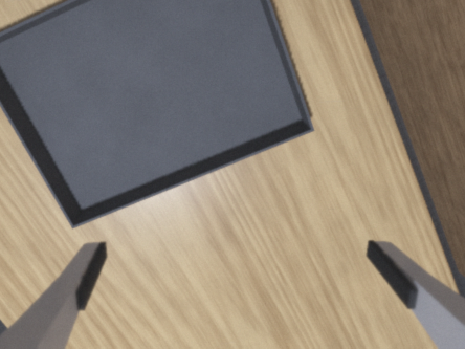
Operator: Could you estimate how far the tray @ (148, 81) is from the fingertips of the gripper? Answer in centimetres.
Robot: 30.5 centimetres
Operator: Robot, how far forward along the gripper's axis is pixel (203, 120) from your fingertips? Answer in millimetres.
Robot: 299 millimetres
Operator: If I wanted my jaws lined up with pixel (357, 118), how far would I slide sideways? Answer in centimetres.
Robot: Right: 16.3 centimetres
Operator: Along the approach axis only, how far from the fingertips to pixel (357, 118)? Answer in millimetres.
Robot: 305 millimetres
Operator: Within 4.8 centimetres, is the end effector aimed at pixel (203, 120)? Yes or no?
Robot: Yes
